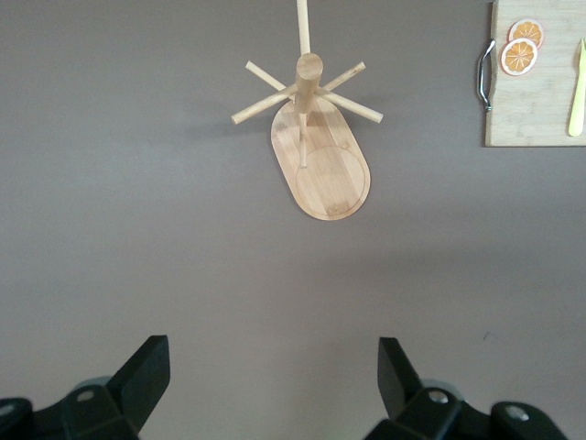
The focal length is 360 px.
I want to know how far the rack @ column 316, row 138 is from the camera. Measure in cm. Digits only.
60.4
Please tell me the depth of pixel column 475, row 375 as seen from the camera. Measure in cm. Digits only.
67.6
